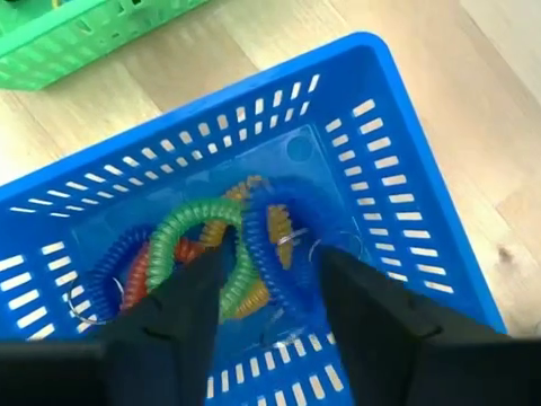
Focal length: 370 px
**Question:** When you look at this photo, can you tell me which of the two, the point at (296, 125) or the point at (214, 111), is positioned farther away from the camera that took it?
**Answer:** the point at (296, 125)

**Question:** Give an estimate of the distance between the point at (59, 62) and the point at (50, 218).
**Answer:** about 0.064 meters

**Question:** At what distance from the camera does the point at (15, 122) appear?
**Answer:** about 0.159 meters

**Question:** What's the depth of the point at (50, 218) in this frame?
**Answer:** about 0.144 meters

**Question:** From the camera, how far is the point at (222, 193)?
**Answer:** about 0.169 meters

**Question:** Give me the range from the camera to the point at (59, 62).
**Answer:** about 0.142 meters

